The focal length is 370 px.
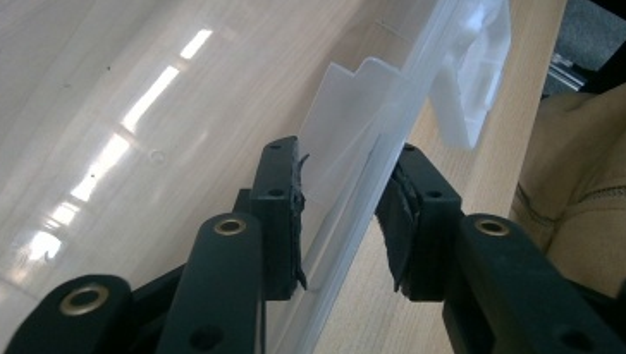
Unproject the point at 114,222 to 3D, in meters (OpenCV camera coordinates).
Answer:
(-0.084, 0.019, 0.157)

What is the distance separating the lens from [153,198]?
0.540ft

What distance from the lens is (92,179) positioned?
6.35 inches

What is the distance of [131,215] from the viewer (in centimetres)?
16.0

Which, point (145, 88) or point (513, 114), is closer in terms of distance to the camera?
point (145, 88)

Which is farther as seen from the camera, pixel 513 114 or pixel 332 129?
pixel 513 114

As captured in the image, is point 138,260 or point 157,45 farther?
point 157,45

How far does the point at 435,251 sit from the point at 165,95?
0.153 metres

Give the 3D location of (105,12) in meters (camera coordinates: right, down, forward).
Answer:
(-0.106, -0.084, 0.189)

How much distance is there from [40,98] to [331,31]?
0.498ft

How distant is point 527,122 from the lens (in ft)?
0.751

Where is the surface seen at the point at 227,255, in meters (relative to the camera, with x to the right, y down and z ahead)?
(-0.015, 0.014, 0.066)

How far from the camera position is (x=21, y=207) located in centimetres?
15.2

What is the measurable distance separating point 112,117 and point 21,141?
0.123ft

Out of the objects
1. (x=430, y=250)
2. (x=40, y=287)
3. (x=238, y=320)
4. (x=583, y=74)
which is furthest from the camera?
(x=583, y=74)

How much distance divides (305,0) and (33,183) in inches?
6.67

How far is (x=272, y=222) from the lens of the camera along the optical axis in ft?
0.259

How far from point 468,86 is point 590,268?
0.378 feet

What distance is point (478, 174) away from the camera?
0.208 m

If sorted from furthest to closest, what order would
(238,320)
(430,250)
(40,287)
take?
(40,287)
(430,250)
(238,320)

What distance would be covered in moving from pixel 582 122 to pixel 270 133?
0.229 m

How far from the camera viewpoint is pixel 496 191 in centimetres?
20.7

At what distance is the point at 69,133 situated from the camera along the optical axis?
0.166 meters
